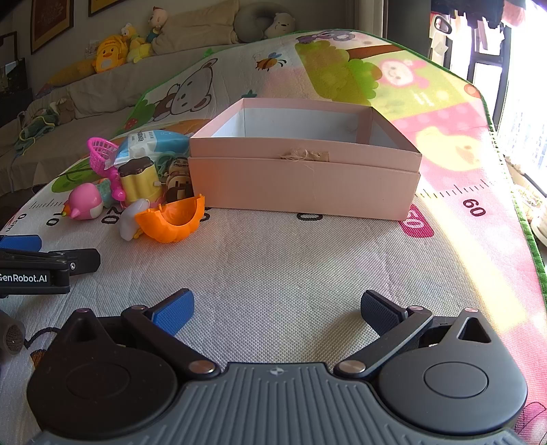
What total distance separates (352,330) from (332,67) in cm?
53.2

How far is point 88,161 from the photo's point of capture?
0.363 meters

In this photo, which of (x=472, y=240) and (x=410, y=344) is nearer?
(x=410, y=344)

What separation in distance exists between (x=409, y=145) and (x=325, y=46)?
18.12 inches

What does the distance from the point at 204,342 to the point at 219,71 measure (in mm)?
725

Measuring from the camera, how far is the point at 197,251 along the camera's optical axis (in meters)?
0.192

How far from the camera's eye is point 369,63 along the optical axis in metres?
0.433

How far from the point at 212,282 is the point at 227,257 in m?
0.026

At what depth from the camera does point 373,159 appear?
7.36 inches

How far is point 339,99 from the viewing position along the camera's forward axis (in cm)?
45.2

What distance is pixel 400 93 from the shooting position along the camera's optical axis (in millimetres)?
402

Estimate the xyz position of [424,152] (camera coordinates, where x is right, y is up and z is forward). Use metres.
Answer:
(0.225, 0.119, 0.323)

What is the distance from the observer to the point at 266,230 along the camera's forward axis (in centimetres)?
21.2

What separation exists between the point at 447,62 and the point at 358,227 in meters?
3.513

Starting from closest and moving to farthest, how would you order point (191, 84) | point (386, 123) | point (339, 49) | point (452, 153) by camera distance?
1. point (386, 123)
2. point (452, 153)
3. point (339, 49)
4. point (191, 84)

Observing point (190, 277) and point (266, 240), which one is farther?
point (266, 240)

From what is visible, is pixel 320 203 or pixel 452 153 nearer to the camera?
pixel 320 203

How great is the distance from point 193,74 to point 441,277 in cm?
85.2

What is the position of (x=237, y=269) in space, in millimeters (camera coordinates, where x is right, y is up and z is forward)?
(-27, -26, 179)

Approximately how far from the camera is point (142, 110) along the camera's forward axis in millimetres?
742

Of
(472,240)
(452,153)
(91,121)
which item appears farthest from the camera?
(91,121)

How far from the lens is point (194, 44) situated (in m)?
0.991

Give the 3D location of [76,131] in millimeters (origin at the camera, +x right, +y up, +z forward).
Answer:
(-986, 495, 904)
